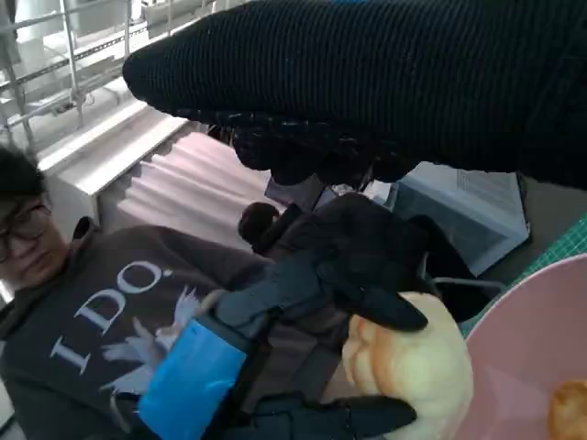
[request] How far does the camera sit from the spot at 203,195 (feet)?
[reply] 12.4
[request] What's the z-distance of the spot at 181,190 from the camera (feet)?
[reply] 12.3
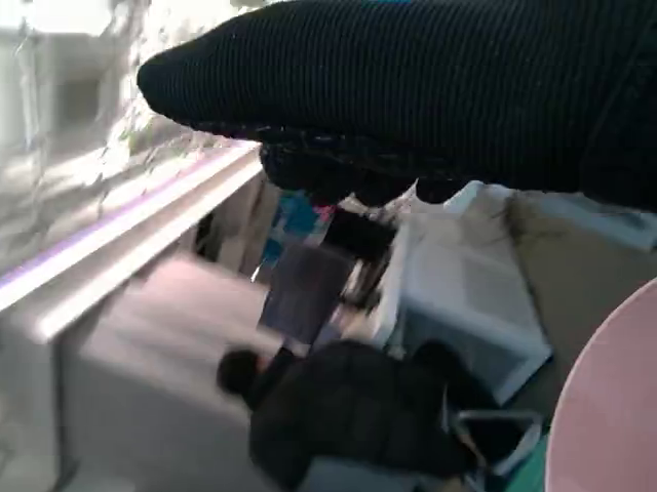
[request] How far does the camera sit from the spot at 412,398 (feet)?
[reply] 4.4
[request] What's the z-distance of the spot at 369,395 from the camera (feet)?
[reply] 4.3
